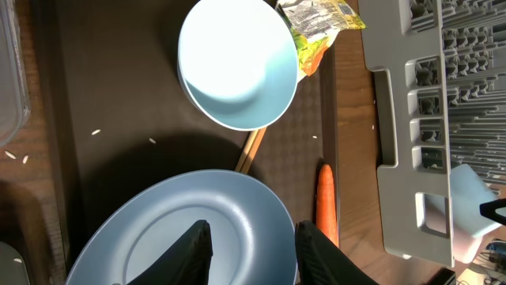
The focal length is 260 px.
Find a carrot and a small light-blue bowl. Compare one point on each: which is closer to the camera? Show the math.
Carrot: pixel (326, 193), depth ≈ 33.2 cm
Small light-blue bowl: pixel (238, 60), depth ≈ 26.9 cm
Depths: 26.9 < 33.2
Closer: small light-blue bowl
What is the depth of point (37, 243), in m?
0.194
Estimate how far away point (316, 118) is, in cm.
34.1
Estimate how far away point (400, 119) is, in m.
0.370
